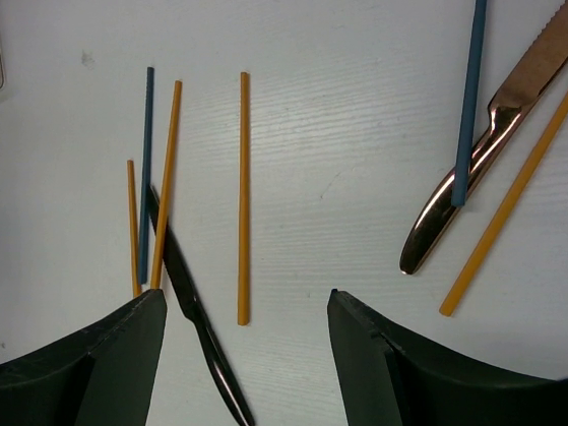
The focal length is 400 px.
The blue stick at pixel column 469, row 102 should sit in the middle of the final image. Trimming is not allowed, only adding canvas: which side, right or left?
right
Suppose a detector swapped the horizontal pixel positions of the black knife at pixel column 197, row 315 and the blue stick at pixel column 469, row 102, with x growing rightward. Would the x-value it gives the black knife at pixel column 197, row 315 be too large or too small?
too large
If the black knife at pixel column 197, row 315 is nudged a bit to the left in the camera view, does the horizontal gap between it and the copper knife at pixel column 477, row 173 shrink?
no
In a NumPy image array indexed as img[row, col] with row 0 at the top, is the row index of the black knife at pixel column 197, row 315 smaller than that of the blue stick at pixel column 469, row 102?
no
